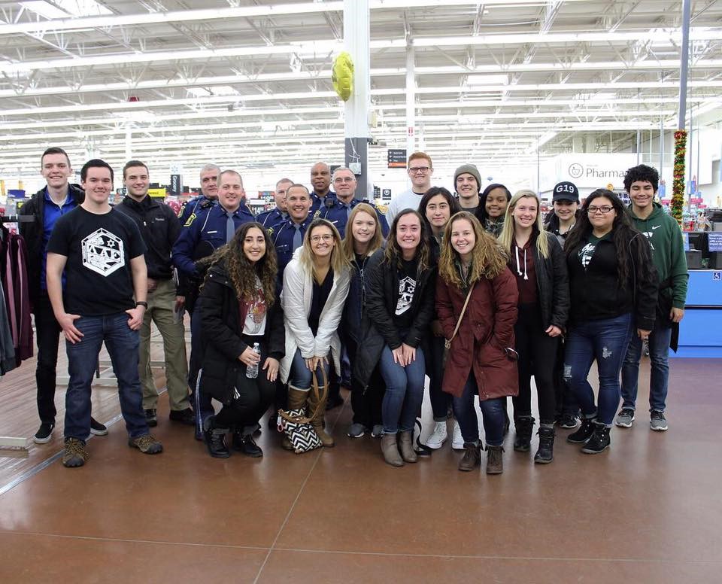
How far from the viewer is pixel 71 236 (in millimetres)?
2910

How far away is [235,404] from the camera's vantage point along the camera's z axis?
3066 millimetres

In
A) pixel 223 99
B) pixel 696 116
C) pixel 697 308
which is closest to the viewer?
pixel 697 308

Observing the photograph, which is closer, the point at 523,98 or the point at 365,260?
the point at 365,260

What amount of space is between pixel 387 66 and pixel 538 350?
13.6 meters

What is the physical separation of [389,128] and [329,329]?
20.9m

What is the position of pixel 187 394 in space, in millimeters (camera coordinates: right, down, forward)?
(-1139, 675, 3746)

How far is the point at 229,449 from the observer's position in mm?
3211

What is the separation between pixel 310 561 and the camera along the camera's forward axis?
7.09 ft

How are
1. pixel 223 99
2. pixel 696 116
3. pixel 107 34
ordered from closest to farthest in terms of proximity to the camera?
pixel 107 34
pixel 223 99
pixel 696 116

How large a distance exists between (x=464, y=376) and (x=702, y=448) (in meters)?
1.51

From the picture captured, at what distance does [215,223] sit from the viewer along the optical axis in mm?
3590

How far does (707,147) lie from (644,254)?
63.2ft

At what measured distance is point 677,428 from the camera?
3535 mm

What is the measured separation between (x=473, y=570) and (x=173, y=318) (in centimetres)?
239

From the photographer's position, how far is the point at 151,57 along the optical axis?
12266 mm

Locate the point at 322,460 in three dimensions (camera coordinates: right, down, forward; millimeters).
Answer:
(-210, 917, 3096)

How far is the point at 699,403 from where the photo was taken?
399 centimetres

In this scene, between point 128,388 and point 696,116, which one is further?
point 696,116

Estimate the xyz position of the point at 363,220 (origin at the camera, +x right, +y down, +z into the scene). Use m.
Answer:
(0.02, -0.41, 3.27)

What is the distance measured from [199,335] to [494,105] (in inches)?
667

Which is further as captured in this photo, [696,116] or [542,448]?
[696,116]

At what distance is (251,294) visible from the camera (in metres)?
3.13
